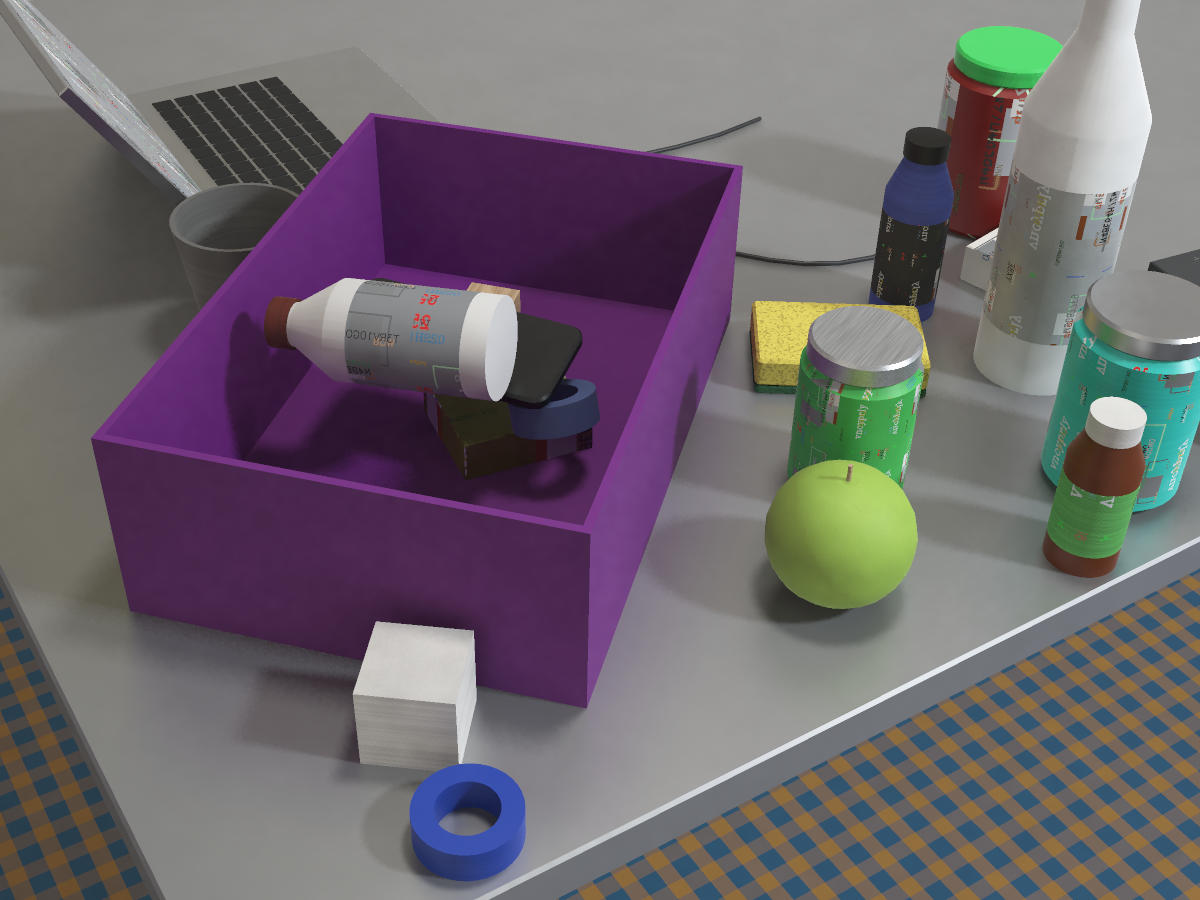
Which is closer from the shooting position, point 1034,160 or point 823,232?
point 1034,160

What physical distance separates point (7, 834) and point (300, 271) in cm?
112.8

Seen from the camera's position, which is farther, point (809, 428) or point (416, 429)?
point (416, 429)

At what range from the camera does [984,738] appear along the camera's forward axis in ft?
6.522

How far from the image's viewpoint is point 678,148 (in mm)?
1306

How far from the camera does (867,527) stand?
2.726 feet

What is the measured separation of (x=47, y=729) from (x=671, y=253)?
4.105 feet

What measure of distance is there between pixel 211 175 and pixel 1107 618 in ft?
4.716

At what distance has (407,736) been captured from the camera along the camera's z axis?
0.769 meters

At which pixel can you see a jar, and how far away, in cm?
(1138,365), 88.2 cm

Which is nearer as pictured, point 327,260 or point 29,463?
point 29,463

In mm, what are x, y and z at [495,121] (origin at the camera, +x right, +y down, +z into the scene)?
(-89, -279, 1339)

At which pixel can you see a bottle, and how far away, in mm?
[914, 224], 1057 mm

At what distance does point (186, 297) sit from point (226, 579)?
0.348 m

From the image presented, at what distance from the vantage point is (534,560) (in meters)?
0.763

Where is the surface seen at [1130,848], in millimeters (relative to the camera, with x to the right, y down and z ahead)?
(624, 469, 1858)

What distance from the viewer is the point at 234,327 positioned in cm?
92.1

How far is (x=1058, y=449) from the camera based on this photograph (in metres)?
0.949

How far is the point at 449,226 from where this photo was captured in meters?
1.116
